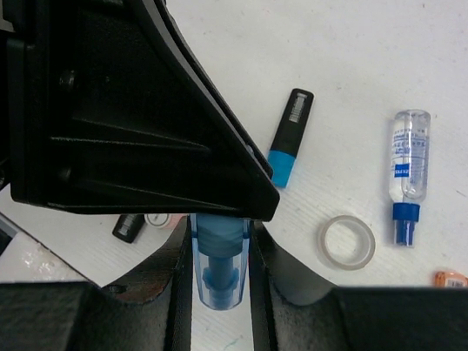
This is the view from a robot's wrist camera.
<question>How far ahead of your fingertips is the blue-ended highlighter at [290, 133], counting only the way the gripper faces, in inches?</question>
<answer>6.8 in from the fingertips.</answer>
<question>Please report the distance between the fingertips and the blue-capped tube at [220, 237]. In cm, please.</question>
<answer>The blue-capped tube at [220, 237] is 2.2 cm away.</answer>
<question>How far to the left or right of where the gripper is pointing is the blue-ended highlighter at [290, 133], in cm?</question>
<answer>Looks like 6.5 cm right.</answer>
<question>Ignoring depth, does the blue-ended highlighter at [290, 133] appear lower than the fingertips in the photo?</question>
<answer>No.</answer>
